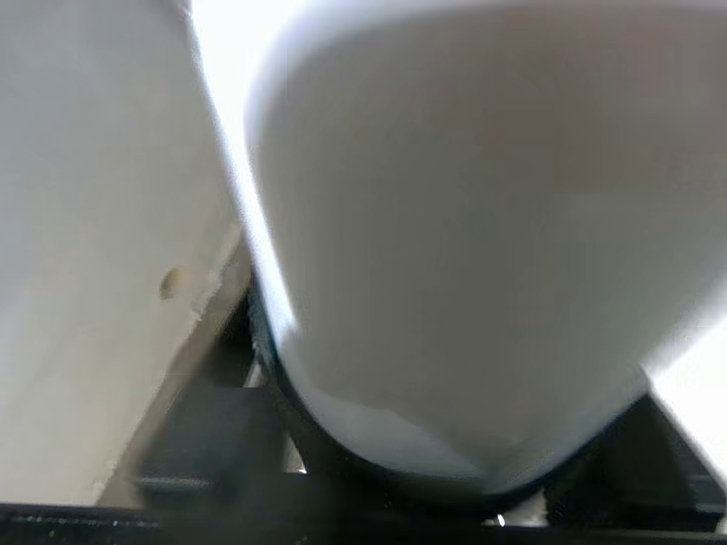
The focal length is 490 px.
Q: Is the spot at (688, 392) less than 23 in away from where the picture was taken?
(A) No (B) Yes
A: B
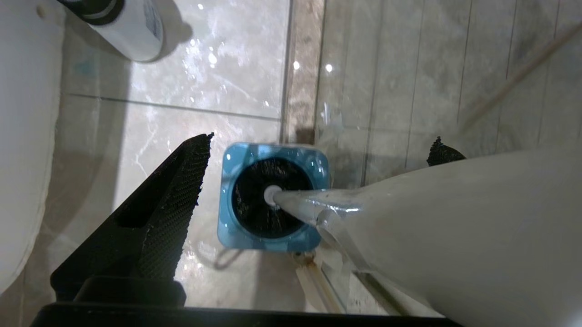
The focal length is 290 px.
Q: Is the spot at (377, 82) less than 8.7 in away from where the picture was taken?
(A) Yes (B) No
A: B
